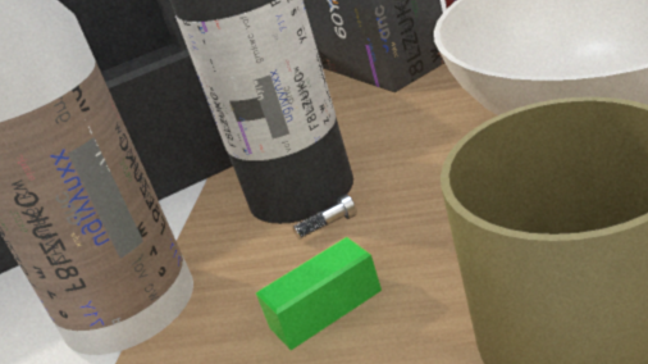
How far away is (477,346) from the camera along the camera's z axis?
304mm

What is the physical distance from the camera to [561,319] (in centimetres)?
24.4

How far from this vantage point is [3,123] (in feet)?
0.990

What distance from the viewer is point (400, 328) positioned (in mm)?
325

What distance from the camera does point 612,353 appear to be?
0.247 metres

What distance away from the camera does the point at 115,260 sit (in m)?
0.342

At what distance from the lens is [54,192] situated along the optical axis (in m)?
0.319

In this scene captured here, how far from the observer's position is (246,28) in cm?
35.5

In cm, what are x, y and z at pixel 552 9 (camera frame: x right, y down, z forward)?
(14.2, -10.7, 47.3)

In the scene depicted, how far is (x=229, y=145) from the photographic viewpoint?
399mm
